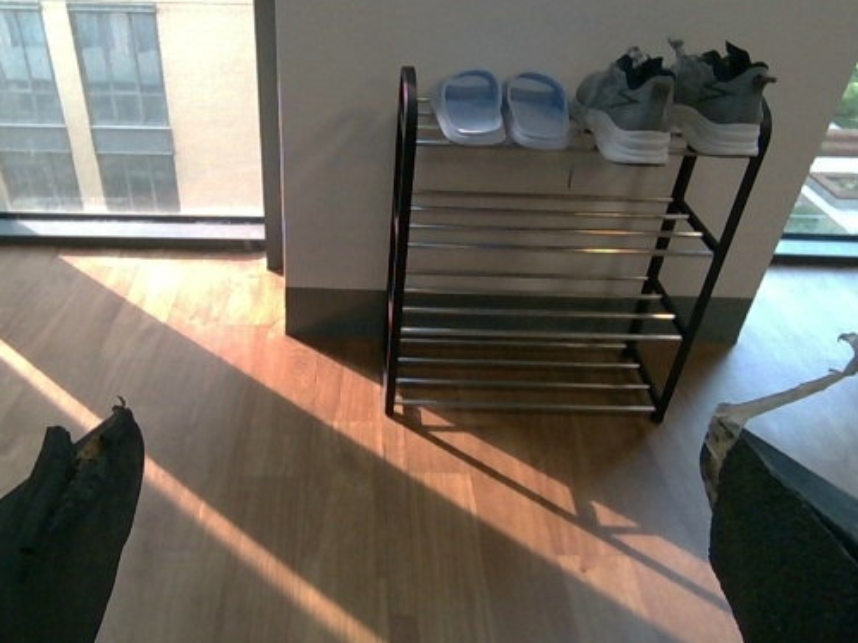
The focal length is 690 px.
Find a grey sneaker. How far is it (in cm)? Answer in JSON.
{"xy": [719, 90], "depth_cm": 80.8}
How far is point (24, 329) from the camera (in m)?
1.318
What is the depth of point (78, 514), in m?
0.080
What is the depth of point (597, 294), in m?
1.323
